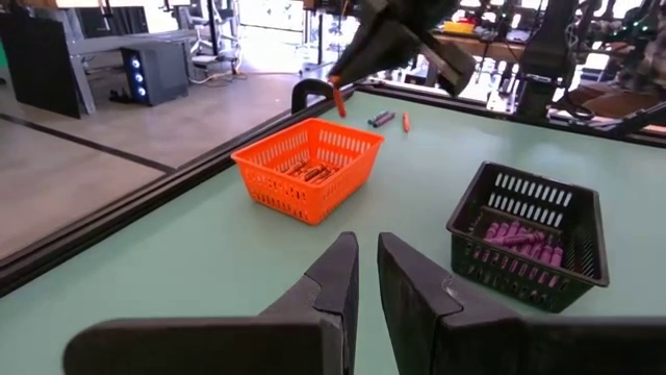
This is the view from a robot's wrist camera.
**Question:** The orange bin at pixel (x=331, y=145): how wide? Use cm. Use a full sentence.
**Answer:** From the image, the width of the orange bin at pixel (x=331, y=145) is estimated at 17.0 centimetres.

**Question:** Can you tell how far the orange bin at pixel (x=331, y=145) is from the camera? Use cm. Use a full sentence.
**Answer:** The orange bin at pixel (x=331, y=145) appears at a camera distance of 46.3 centimetres.

